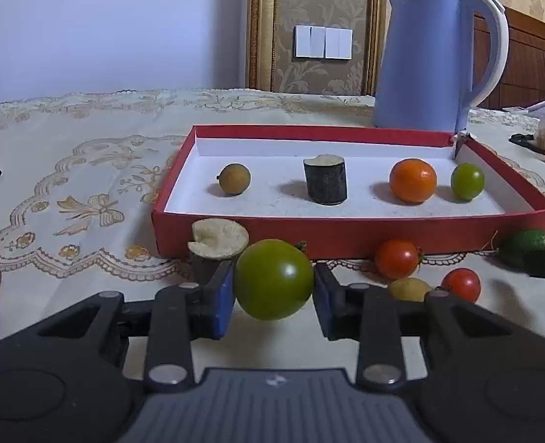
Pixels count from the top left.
Of the blue kettle seen at (433, 58) and the worktop seen at (66, 175), the one nearer the lens is the worktop.
Measured from the camera, the big green tomato seen at (274, 280) is 134 mm away.
The z-distance from the camera to the dark stump seen at (325, 180) is 290 mm.
Between the spot at pixel (359, 136) and the small brown fruit seen at (235, 178), the one closer to the camera is the small brown fruit seen at (235, 178).
The straight-line distance between the worktop seen at (66, 175) and the big green tomato seen at (274, 280) is 294 mm.
Comparing the spot at pixel (359, 222) with the small green tomato seen at (467, 181), the object at greater depth is the small green tomato seen at (467, 181).
